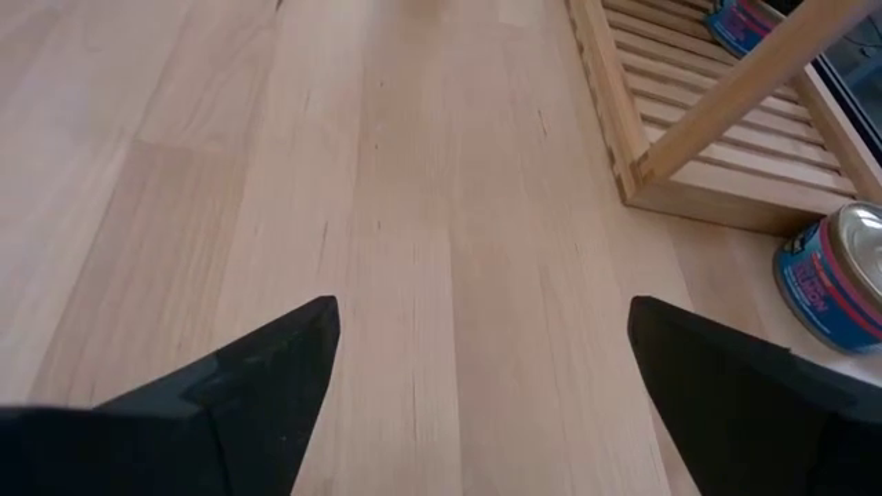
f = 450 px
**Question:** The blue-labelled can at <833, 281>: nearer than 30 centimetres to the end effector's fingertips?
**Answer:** yes

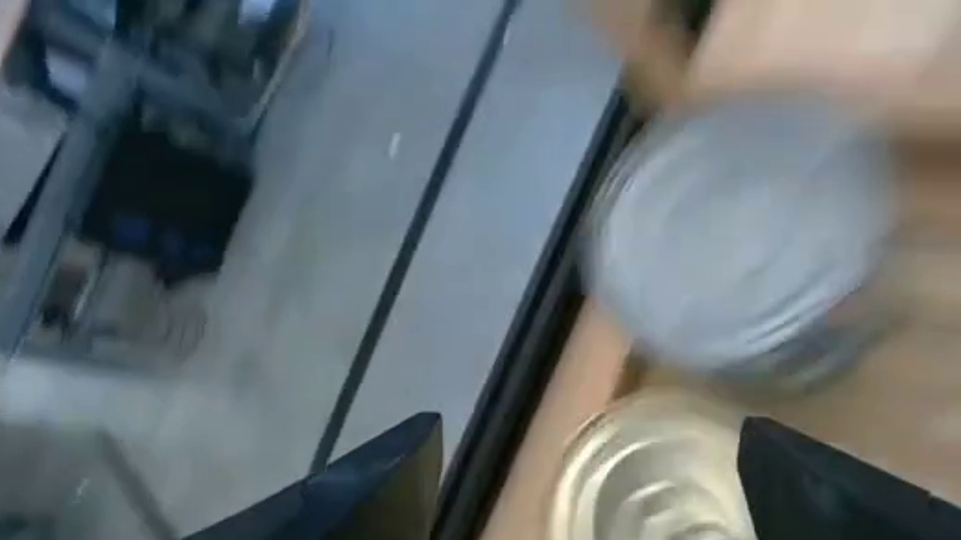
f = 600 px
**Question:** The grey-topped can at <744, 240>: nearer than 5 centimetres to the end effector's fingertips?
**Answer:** no

